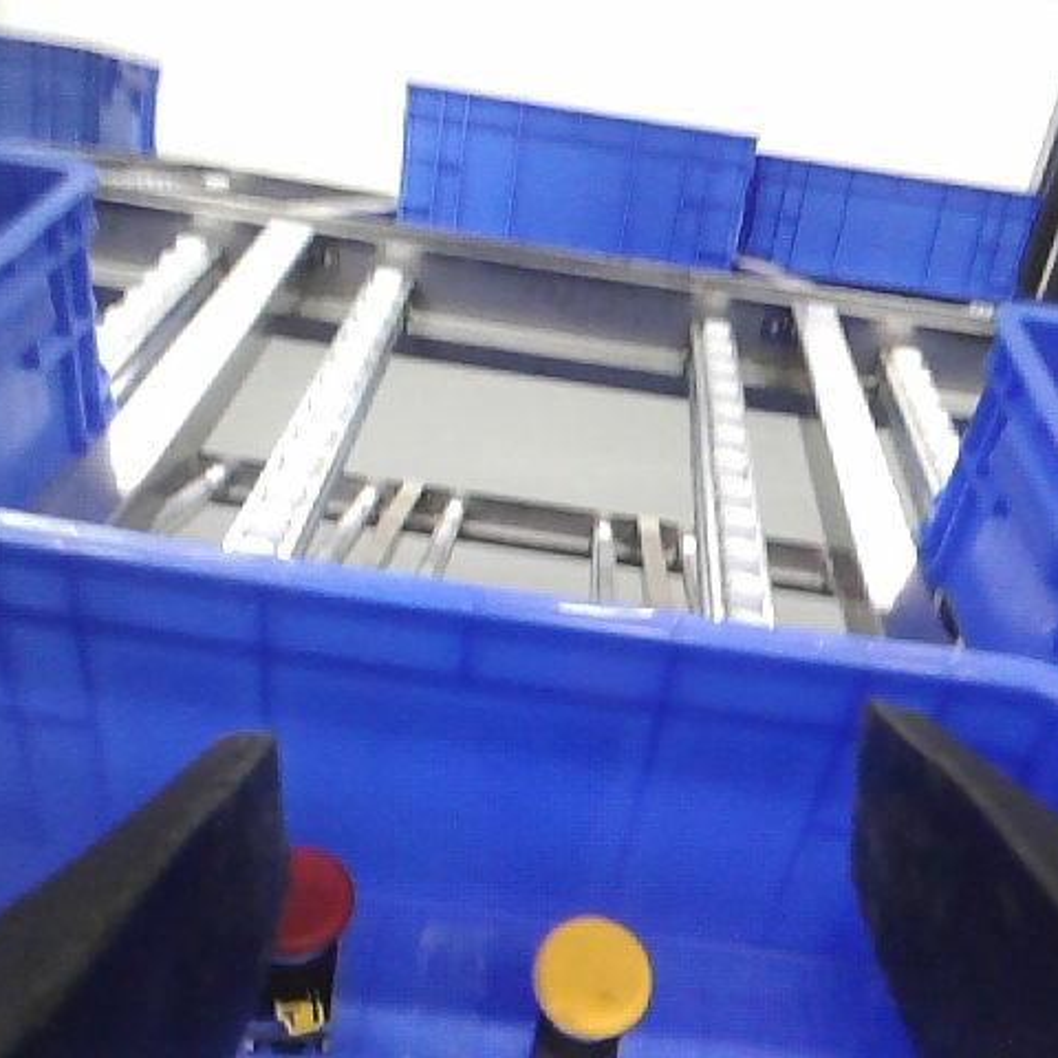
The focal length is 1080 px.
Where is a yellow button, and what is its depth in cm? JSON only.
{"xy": [594, 964], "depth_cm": 33.9}
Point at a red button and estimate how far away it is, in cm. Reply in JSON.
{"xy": [320, 902], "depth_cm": 34.8}
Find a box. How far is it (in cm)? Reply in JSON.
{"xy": [516, 761], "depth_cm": 38.3}
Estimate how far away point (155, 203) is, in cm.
89.6
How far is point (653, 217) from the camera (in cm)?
116.6
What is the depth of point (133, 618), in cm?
35.7
